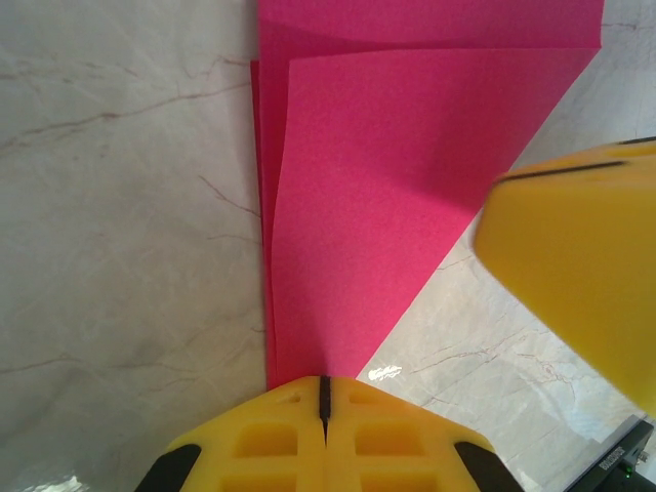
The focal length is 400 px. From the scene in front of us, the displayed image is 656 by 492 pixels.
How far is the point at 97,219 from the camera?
5.5cm

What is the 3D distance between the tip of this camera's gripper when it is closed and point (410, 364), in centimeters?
3.2

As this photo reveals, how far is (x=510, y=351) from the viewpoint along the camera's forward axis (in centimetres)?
15.2

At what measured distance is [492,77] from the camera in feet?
0.30

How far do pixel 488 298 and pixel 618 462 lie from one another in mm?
353

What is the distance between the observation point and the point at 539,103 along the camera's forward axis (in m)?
0.11

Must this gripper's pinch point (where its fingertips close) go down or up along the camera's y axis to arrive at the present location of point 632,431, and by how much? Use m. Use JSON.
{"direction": "down", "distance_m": 0.145}

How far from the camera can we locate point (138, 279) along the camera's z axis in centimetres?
6.1

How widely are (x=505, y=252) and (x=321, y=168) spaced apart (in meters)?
0.04

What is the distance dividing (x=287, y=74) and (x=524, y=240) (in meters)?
0.05

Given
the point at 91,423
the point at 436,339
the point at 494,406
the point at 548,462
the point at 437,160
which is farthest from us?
the point at 548,462

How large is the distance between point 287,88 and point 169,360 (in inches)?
1.94

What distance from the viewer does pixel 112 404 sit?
0.214ft

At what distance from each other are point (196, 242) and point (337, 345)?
43 millimetres

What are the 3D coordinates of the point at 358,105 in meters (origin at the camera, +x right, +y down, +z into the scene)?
(0.006, -0.026, 0.072)

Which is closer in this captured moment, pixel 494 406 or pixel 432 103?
pixel 432 103

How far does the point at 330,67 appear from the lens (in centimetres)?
6.6

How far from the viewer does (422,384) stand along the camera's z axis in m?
0.12

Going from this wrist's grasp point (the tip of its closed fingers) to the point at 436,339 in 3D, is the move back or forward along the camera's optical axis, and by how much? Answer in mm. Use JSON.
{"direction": "forward", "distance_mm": 24}

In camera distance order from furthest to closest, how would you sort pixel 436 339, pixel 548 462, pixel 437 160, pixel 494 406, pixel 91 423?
pixel 548 462 > pixel 494 406 > pixel 436 339 > pixel 437 160 > pixel 91 423

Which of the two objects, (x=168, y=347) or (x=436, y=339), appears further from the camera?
(x=436, y=339)

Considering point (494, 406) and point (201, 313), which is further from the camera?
point (494, 406)

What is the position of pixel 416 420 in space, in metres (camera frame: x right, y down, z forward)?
(0.016, 0.030, 0.069)

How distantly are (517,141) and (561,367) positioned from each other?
139 millimetres

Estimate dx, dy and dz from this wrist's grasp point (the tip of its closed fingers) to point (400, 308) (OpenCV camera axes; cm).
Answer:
(1.9, -2.0, 0.8)

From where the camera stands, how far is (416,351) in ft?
0.37

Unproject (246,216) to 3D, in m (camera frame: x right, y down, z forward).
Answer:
(-0.013, -0.005, 0.068)
